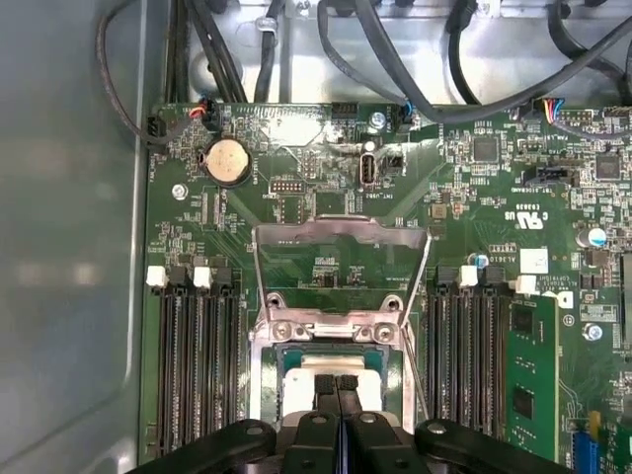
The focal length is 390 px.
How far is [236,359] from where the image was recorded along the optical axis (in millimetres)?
182

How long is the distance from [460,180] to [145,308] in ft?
0.526

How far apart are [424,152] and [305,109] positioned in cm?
6.1

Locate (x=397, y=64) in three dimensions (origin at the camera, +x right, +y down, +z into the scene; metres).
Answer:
(0.031, -0.065, 0.144)

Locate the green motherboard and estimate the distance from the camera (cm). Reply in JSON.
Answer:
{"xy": [297, 148], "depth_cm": 18.8}

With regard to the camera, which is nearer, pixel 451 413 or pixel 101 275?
pixel 101 275

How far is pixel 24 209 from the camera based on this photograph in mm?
114

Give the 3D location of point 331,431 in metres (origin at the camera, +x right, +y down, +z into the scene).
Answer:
(0.005, 0.052, 0.106)

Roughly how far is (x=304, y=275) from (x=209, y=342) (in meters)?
0.054

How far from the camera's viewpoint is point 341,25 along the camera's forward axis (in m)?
0.205

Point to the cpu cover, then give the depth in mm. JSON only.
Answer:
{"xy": [341, 230], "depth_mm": 184}

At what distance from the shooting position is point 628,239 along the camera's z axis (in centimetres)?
18.2

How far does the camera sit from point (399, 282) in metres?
0.183

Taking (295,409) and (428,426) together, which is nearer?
(428,426)

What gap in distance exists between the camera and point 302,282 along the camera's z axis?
18.4cm

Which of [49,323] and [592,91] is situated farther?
[592,91]

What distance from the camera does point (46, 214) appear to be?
0.406 feet

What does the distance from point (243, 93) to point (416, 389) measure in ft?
0.552

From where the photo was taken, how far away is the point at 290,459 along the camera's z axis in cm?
9.0
